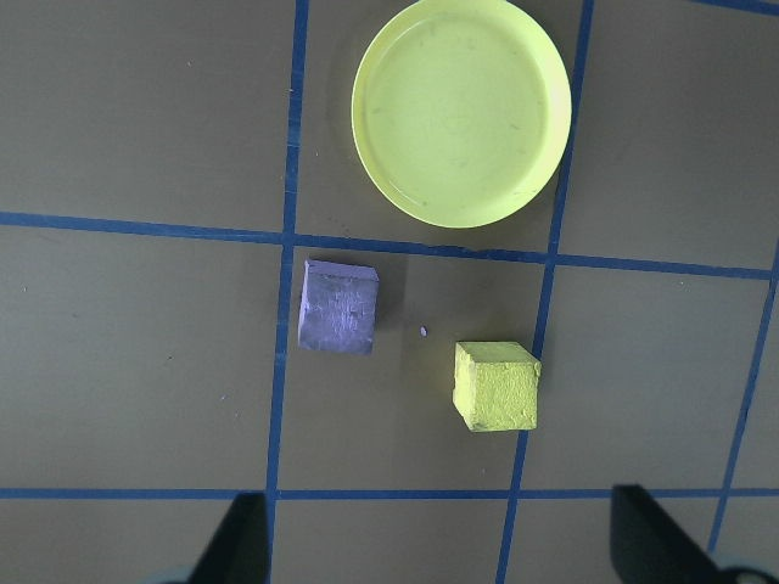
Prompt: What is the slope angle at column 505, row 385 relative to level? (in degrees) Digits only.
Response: 1

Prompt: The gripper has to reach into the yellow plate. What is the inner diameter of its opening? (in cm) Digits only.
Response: 17.4

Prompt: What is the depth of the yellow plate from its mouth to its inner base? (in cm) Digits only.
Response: 1.4

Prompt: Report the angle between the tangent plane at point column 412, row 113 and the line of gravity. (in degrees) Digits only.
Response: 89

